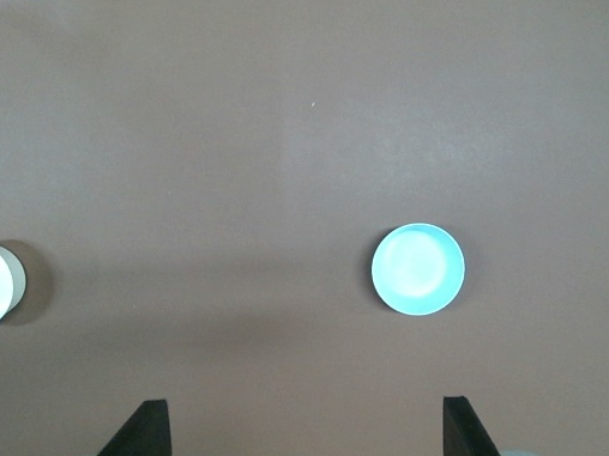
Given 1 m, is the point at (28, 95) nearer the camera than that?
yes

how far the point at (590, 338) from the point at (176, 8)
[meters] Answer in a sentence.
It comes to 0.724 m.

depth from camera for the point at (590, 338)
[meters] Answer in a sentence.
The depth is 0.621 m.

Say the depth of the point at (586, 409). [meters] Answer in a sentence.
It's about 0.629 m away.

Say the depth of the point at (176, 8). [meters] Tell me briefly.
Maybe 0.626 m.

